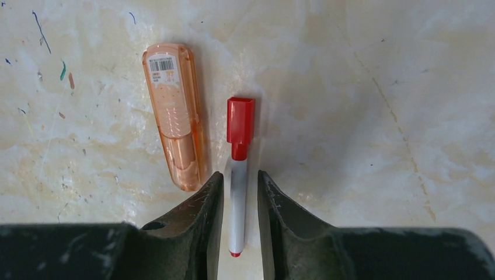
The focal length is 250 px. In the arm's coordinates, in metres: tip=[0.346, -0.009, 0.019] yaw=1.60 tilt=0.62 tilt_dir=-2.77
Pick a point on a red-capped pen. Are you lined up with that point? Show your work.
Red-capped pen: pixel (237, 204)
Spot straight below the gripper: (240, 176)
Offset right in the image ≈ -0.002 m
Offset up in the image ≈ -0.018 m
Image right, in the arm's axes = (cos(yaw), sin(yaw)) = (cos(1.60), sin(1.60)) = (-0.029, 1.000)
Image up, in the arm's axes = (-sin(yaw), cos(yaw)) = (-1.000, -0.029)
Move = offset right · image right + offset up · image up = -0.002 · (-0.029, 1.000) + (-0.018) · (-1.000, -0.029) = (0.018, -0.001) m
Target = tip + move = (0.346, -0.009) + (0.018, -0.001) = (0.364, -0.010) m
Distance to move = √(0.018² + (-0.001)²) = 0.018 m
Lined up (within 0.02 m)? 0.018 < 0.02, so yes
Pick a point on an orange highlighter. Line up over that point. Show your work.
Orange highlighter: pixel (175, 114)
Spot straight below the gripper: (240, 176)
Offset right in the image ≈ -0.035 m
Offset up in the image ≈ 0.036 m
Image right, in the arm's axes = (cos(yaw), sin(yaw)) = (cos(1.60), sin(1.60)) = (-0.029, 1.000)
Image up, in the arm's axes = (-sin(yaw), cos(yaw)) = (-1.000, -0.029)
Move = offset right · image right + offset up · image up = -0.035 · (-0.029, 1.000) + 0.036 · (-1.000, -0.029) = (-0.035, -0.036) m
Target = tip + move = (0.346, -0.009) + (-0.035, -0.036) = (0.311, -0.045) m
Distance to move = √((-0.035)² + (-0.036)²) = 0.050 m
Lined up before the move (within 0.02 m)? 0.050 ≥ 0.02, so no
